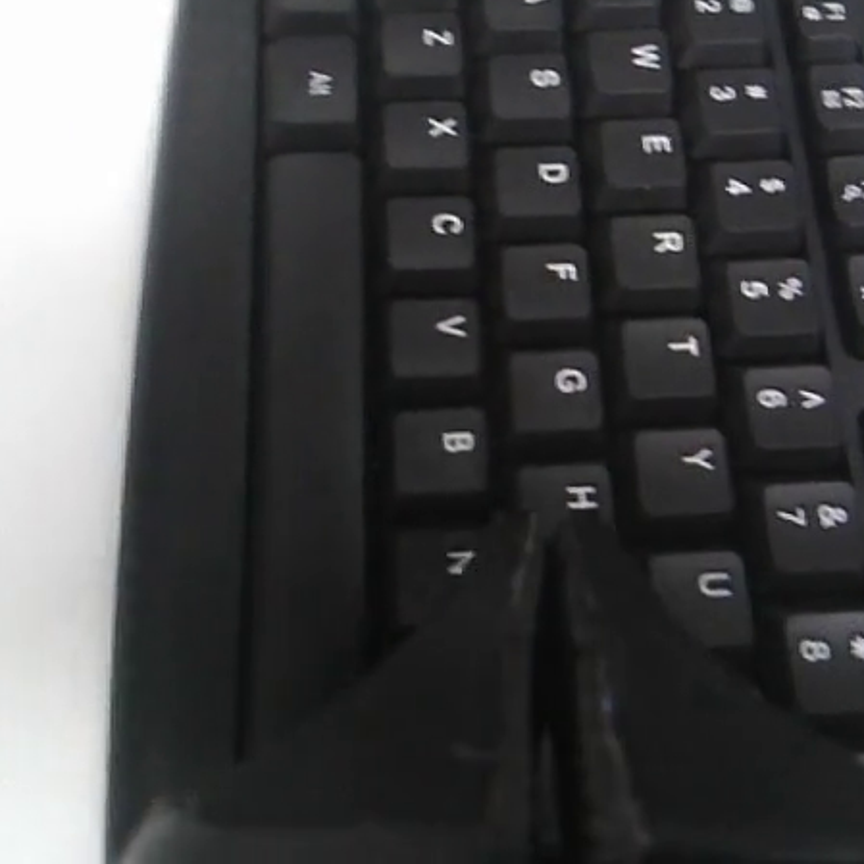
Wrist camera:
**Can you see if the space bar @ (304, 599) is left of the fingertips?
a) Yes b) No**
a

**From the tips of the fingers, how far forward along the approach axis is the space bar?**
0.018m

